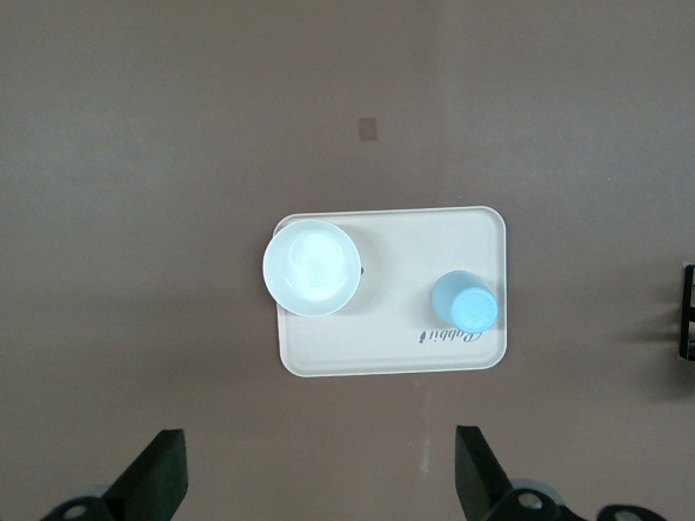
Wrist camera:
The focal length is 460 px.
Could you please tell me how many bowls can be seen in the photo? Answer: One bowl
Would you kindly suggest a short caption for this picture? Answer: Simple tableware seen from above
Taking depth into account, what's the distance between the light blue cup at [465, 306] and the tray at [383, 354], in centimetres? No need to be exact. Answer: 15 cm
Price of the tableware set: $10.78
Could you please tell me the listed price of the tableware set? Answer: The tableware set is priced at $10.78.
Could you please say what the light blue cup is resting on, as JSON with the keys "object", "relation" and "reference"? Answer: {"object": "light blue cup", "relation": "on", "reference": "white tray"}
